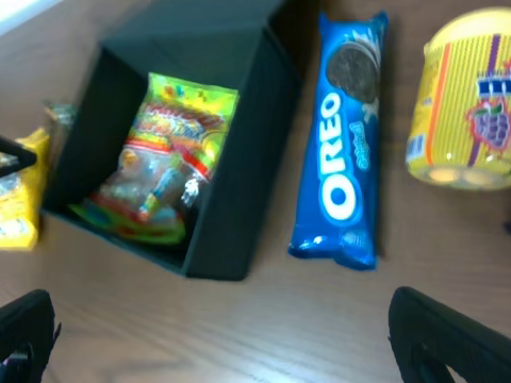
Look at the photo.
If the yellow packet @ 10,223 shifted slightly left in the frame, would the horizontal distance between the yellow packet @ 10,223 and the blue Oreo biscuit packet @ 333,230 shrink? No
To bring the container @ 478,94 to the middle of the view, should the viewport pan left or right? Right
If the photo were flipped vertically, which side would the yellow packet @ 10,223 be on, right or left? Left
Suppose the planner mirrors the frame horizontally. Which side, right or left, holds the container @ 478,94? Left
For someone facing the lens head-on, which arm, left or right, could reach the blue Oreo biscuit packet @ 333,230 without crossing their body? Left
